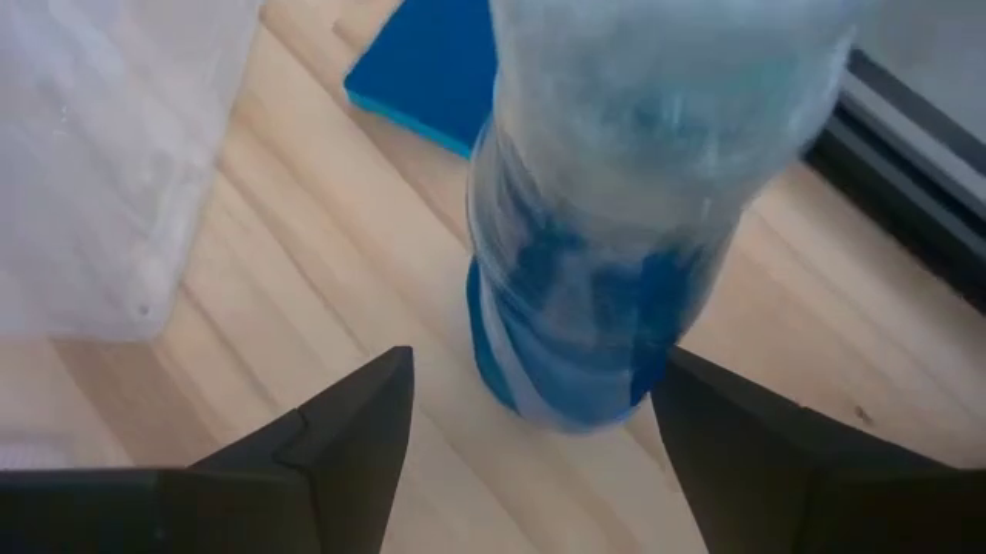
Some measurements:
Does the blue sponge sit on the left-hand side of the gripper in this picture?
yes

find the forward offset of the blue sponge from the fingertips along the approach axis
Measure in centimetres.
12.9 cm

